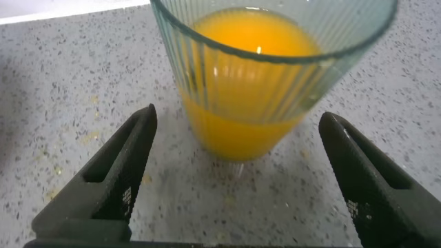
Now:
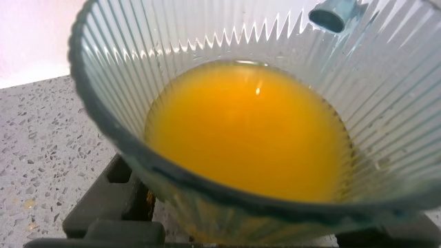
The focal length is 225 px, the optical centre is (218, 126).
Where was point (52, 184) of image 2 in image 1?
[108, 89]
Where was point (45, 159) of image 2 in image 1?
[102, 71]
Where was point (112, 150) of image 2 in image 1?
[151, 70]
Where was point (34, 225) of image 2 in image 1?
[98, 113]
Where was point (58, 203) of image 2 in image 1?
[113, 101]
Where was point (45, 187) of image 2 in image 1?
[103, 90]
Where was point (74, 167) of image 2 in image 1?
[123, 79]
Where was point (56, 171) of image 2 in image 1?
[110, 80]
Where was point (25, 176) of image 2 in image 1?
[89, 81]
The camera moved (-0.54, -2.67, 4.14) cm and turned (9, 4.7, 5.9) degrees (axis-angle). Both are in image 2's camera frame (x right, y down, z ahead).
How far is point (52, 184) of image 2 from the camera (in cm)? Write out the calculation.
Match in image 1: (108, 89)
Lens distortion: small
Without the rotation = (108, 89) rotated by (-9, -4.7, -5.9) degrees = (84, 137)
Disparity in y = 137 - 184 = -47 px
Pixels from centre = 137 - 126 = 11 px
Depth = (focal length * move down - pixels from centre * move ahead) / disparity = (225 * (-2.67) - 11 * 4.14) / (-47) = (-600.75 - 45.54) / (-47) = -646.29 / (-47) = 13.8 cm
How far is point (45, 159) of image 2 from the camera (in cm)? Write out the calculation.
Match in image 1: (102, 71)
Lens distortion: small
Without the rotation = (102, 71) rotated by (-9, -4.7, -5.9) degrees = (77, 119)
Disparity in y = 119 - 159 = -40 px
Pixels from centre = 119 - 126 = -7 px
Depth = (focal length * move down - pixels from centre * move ahead) / disparity = (225 * (-2.67) - (-7) * 4.14) / (-40) = (-600.75 - (-28.98)) / (-40) = -571.77 / (-40) = 14.3 cm
